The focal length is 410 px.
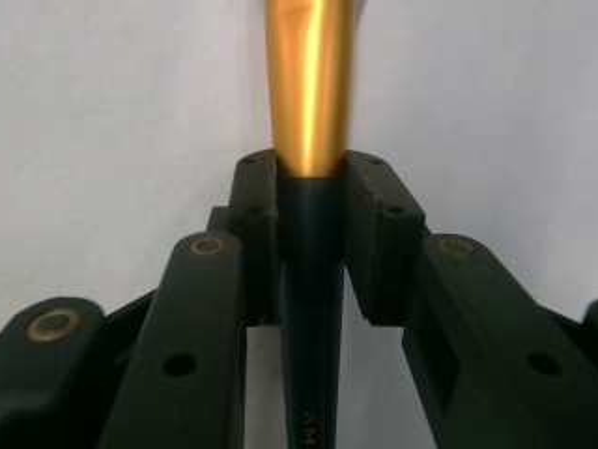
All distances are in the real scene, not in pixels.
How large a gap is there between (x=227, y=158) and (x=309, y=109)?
0.026 metres

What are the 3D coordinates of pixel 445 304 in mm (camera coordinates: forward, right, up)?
(68, 24, -13)

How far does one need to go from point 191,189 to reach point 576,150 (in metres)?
0.107

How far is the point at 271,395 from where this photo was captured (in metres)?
0.103

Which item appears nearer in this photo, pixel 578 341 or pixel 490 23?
pixel 578 341

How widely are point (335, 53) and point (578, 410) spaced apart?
8.3cm

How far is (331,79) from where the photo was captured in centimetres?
9.9

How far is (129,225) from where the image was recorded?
108mm

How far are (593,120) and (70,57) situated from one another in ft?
0.477

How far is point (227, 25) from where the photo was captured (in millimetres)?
110

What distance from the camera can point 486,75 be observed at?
11.2 cm

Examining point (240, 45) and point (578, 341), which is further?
point (240, 45)

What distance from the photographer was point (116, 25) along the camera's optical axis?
0.355ft

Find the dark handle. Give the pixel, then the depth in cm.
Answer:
[311, 244], 10.2 cm

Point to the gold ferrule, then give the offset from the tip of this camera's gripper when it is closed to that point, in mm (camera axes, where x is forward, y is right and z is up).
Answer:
(311, 85), offset (-10, 2, 29)

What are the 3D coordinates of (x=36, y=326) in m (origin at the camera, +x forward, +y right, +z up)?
(0.060, -0.040, -0.015)

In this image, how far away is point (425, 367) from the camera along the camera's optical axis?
7.7cm

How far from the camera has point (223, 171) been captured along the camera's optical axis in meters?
0.110
